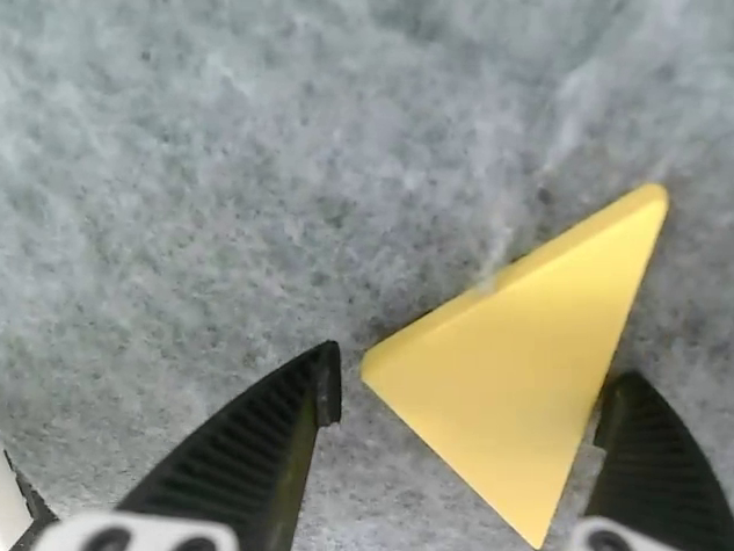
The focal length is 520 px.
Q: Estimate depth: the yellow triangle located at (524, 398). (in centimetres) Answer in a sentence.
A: The yellow triangle located at (524, 398) sits 11.1 centimetres from the camera.
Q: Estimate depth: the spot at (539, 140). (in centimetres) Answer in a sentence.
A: The spot at (539, 140) sits 9.3 centimetres from the camera.
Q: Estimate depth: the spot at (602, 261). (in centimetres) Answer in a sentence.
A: The spot at (602, 261) sits 9.3 centimetres from the camera.
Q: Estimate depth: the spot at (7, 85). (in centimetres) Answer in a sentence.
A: The spot at (7, 85) sits 11.4 centimetres from the camera.
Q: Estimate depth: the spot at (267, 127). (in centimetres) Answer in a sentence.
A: The spot at (267, 127) sits 10.4 centimetres from the camera.
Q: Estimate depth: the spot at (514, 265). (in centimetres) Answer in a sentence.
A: The spot at (514, 265) sits 10.3 centimetres from the camera.
